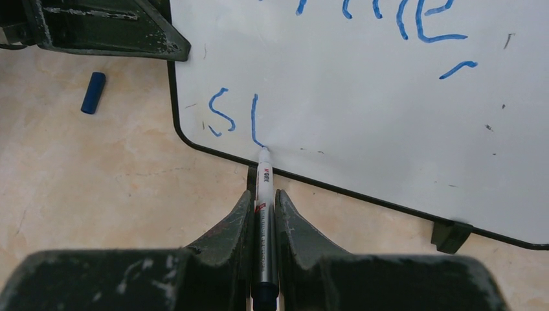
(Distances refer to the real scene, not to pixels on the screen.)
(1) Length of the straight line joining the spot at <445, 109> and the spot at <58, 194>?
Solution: I get 314 mm.
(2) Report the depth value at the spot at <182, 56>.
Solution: Depth: 190 mm.
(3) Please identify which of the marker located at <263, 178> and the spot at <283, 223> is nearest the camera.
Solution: The spot at <283, 223> is closest.
